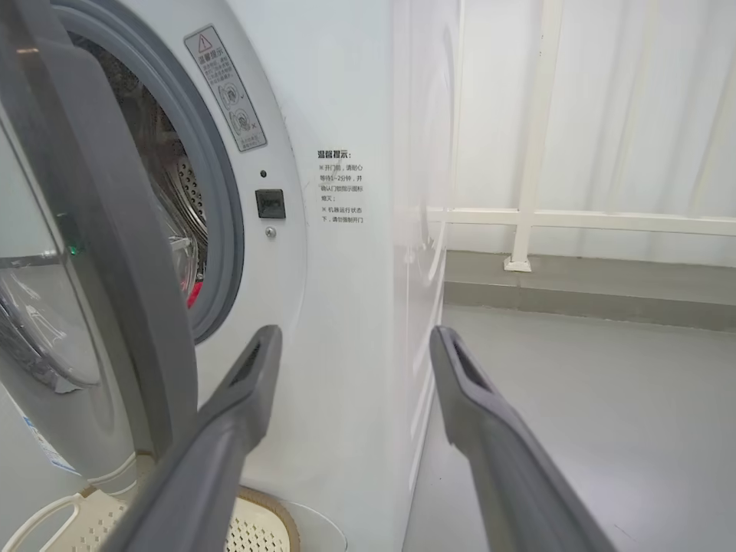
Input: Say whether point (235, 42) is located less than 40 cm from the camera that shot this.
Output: Yes.
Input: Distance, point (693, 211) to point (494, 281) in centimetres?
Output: 53.7
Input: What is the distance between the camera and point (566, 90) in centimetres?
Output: 104.1
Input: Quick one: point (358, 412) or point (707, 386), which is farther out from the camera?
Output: point (707, 386)
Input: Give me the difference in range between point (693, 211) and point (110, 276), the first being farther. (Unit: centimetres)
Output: 89.2
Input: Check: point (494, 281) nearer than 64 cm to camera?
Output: No.
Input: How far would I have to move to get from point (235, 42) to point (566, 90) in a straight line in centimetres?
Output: 105.7
